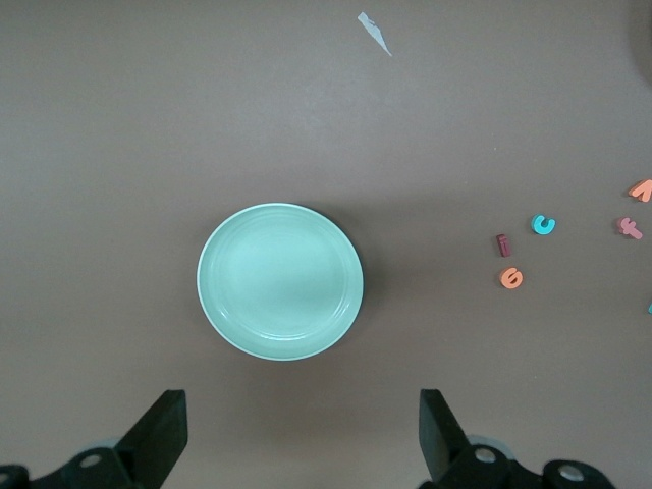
**Project the fingertip-to-mint-green plate @ (279, 270) vector onto the approach axis: how long is it? Use millimeters.**
about 323 millimetres

**Is the robot's tool lined up with the mint-green plate @ (279, 270), allowing 20 millimetres of error? Write 1 for yes and 0 for no.**
0

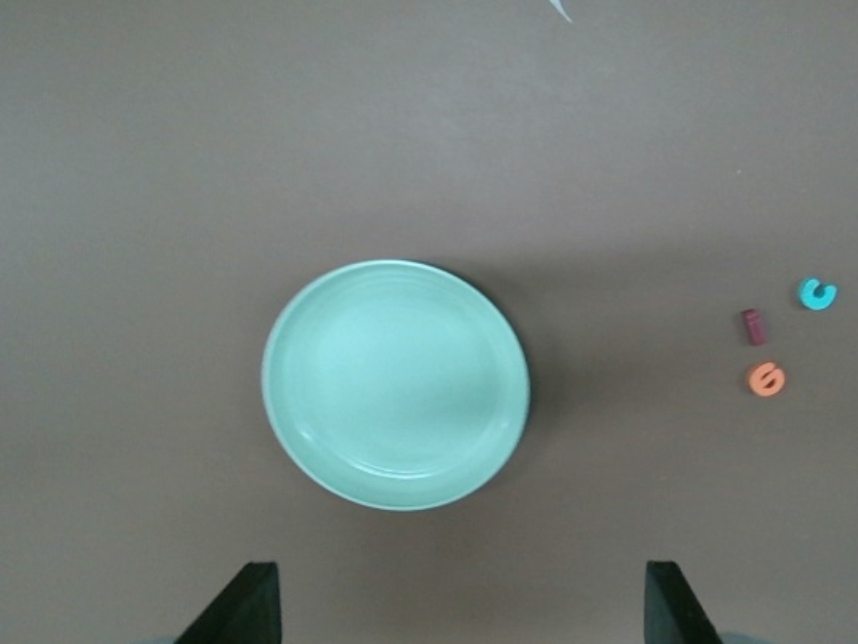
**Project the fingertip-to-mint-green plate @ (397, 382) vector onto the approach axis: how long is it? Use millimeters.**
about 317 millimetres

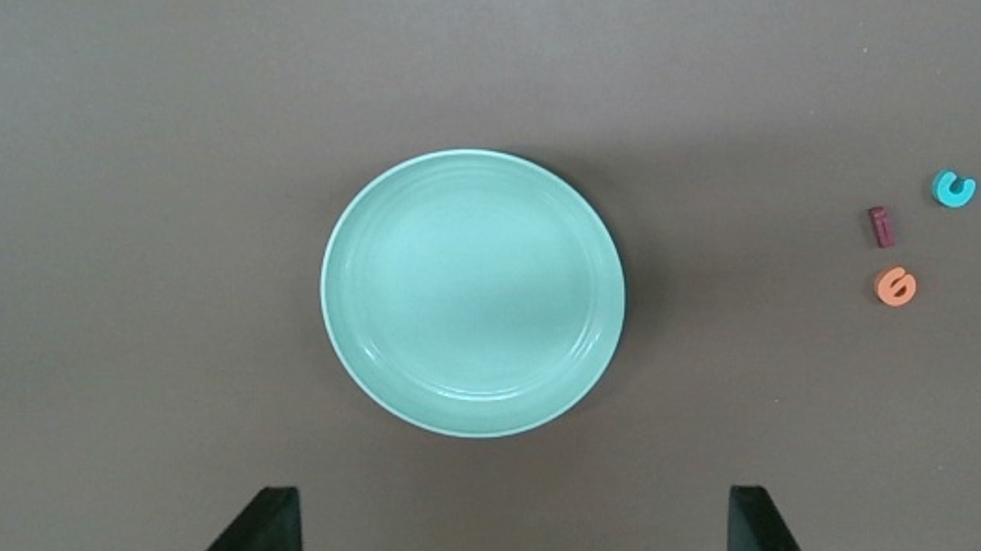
**Project the fingertip-to-mint-green plate @ (471, 281) vector onto the approach axis: how long is it? Use millimeters.**
about 325 millimetres

